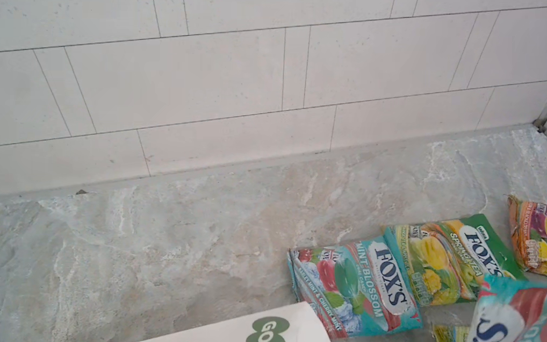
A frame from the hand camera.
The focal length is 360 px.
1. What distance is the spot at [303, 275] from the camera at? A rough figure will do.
Maybe 44 cm.
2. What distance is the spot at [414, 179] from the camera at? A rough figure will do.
Maybe 62 cm.
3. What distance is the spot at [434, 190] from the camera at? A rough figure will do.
Maybe 60 cm.
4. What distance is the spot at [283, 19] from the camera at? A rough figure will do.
Maybe 54 cm.
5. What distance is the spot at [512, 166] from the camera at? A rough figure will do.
Maybe 65 cm.
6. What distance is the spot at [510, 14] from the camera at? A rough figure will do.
Maybe 62 cm.
